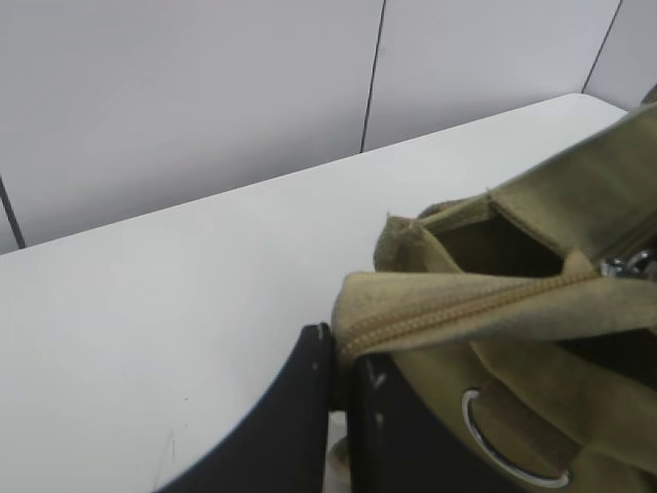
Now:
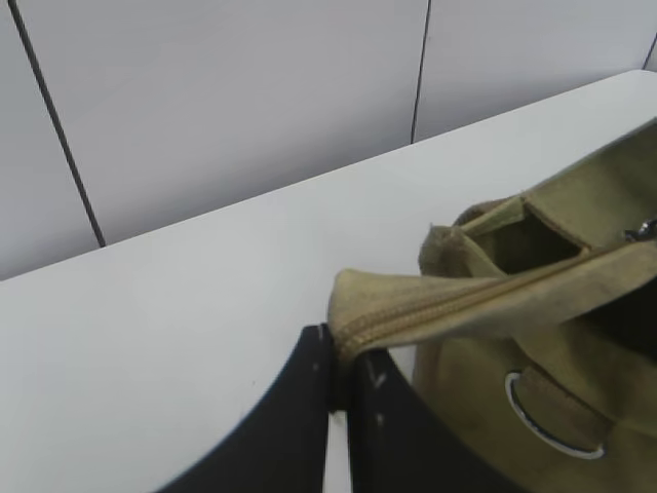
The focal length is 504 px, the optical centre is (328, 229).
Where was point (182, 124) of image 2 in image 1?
[115, 119]
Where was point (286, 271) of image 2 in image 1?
[225, 281]
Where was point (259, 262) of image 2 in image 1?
[195, 270]
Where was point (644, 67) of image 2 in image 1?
[582, 91]
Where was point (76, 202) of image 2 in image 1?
out of view
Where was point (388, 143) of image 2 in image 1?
[337, 151]
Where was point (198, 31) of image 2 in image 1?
[136, 19]
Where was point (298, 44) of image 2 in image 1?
[245, 42]
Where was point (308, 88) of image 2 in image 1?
[255, 89]
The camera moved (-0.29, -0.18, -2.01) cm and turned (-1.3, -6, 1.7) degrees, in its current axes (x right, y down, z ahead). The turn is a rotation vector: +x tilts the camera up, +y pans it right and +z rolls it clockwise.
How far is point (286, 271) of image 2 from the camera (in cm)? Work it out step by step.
Match in image 1: (225, 281)
Lens distortion: small
Without the rotation = (225, 281) rotated by (1.3, 6, -1.7) degrees = (281, 271)
Parallax in x = 281 − 286 = -5 px, too small to triangulate
Depth ≈ 41.2 cm
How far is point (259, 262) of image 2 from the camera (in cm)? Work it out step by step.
Match in image 1: (195, 270)
Lens distortion: small
Without the rotation = (195, 270) rotated by (1.3, 6, -1.7) degrees = (251, 261)
Parallax in x = 251 − 259 = -8 px, too small to triangulate
Depth ≈ 42.0 cm
